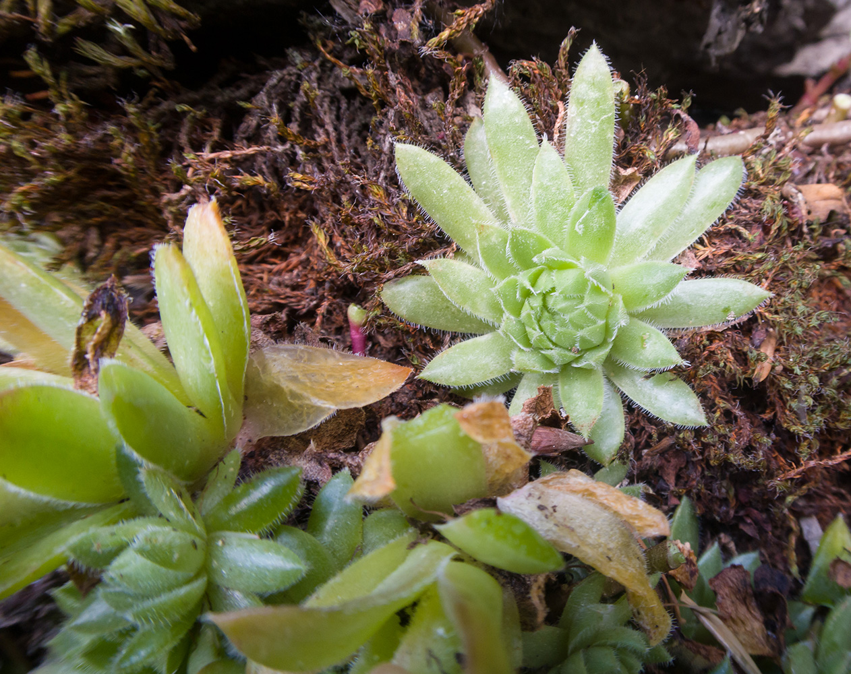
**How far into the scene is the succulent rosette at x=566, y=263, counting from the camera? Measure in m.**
About 0.060 meters.

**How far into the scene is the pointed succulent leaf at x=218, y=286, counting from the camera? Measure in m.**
About 0.054 meters.

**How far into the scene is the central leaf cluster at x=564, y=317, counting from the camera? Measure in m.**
About 0.059 meters.

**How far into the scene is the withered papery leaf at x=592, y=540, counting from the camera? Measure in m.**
About 0.047 meters.

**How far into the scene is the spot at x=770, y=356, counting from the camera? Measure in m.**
About 0.070 meters.

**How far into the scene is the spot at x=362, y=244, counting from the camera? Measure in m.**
About 0.069 meters.

